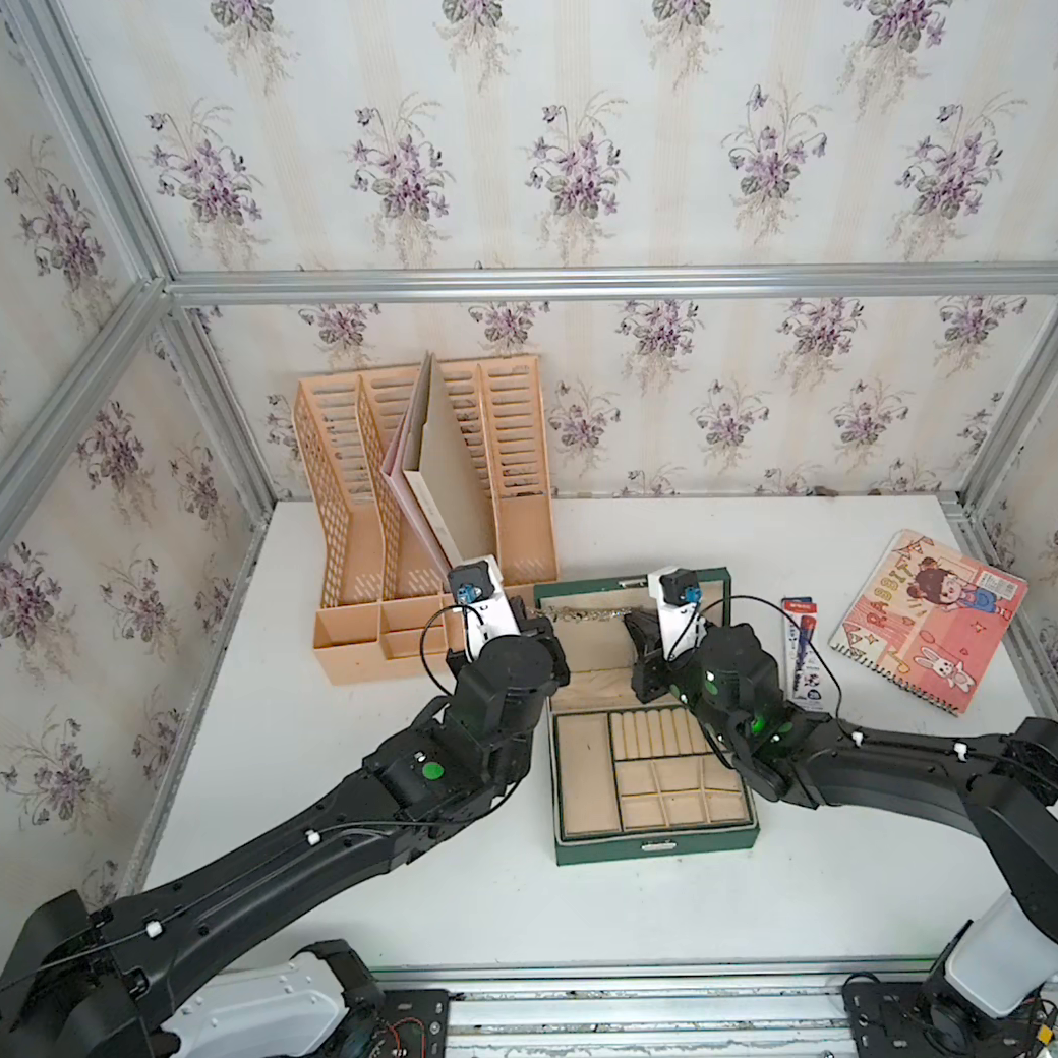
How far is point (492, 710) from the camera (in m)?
0.537
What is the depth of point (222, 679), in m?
1.019
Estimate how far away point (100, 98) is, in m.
0.805
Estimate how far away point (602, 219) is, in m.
0.938
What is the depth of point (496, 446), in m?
1.127
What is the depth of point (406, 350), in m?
1.054
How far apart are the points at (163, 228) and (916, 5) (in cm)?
89.7
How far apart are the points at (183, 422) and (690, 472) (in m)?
0.767
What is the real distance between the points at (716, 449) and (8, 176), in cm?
93.3
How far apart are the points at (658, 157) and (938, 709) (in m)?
0.783
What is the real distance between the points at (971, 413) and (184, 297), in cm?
114.2
